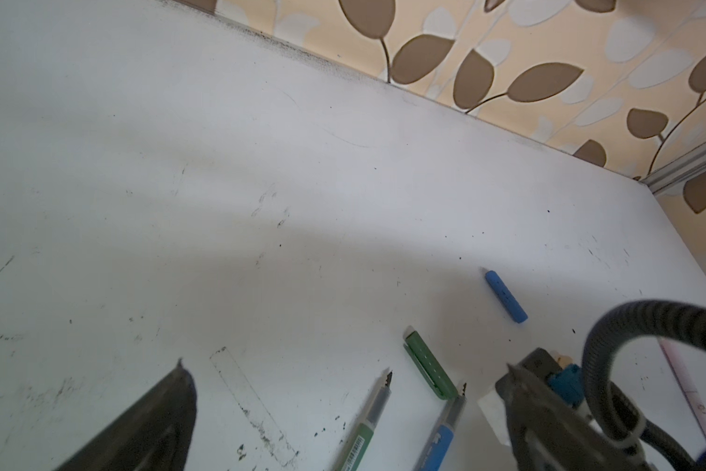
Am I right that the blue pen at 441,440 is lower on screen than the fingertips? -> Yes
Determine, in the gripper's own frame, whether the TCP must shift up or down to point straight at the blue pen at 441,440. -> Down
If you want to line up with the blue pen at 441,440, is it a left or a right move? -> Right
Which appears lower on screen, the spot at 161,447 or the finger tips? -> The spot at 161,447
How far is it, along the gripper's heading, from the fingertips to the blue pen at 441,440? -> About 3.1 in
